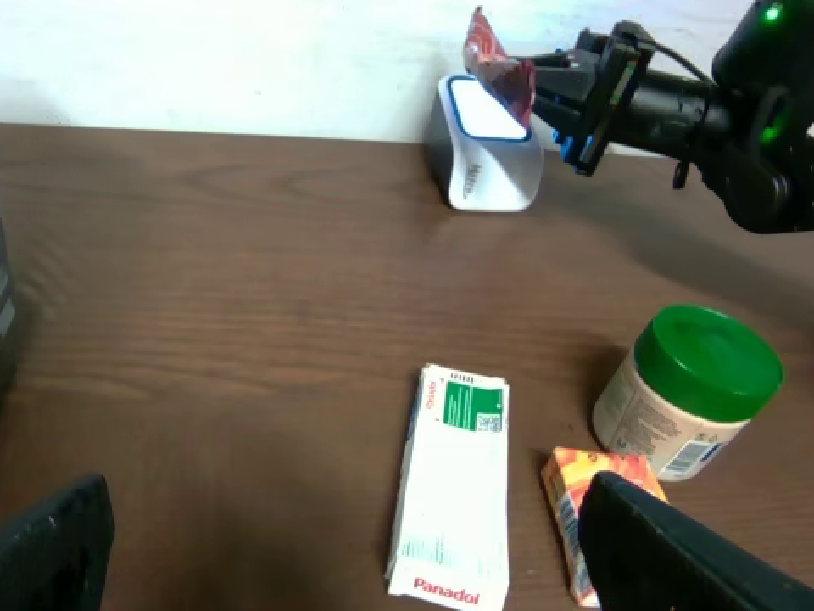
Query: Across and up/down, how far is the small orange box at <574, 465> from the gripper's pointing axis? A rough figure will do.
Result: 5 inches to the right; 5 inches down
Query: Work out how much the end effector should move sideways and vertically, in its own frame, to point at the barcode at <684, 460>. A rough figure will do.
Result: 7 inches to the right; 5 inches down
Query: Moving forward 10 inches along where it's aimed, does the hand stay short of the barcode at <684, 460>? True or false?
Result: False
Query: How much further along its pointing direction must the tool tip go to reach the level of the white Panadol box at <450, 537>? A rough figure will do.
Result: ~4 inches
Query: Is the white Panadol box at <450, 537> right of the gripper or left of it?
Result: Right
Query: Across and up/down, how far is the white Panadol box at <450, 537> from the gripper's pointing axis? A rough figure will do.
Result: 2 inches to the right; 5 inches down
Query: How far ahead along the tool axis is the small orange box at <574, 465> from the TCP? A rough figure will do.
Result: ~6 inches
